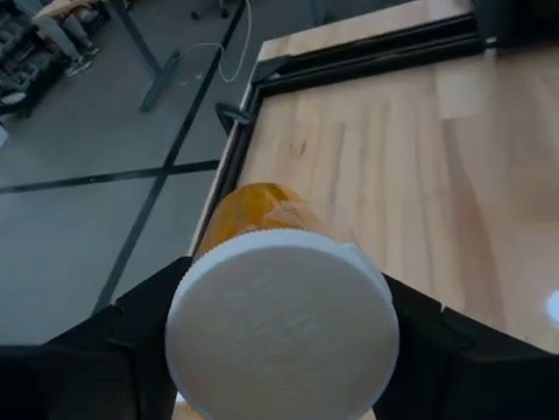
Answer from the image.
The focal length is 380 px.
**What depth does the camera see the orange medicine bottle near <273, 291> at (inches)? Leave out the unit.**
2.7

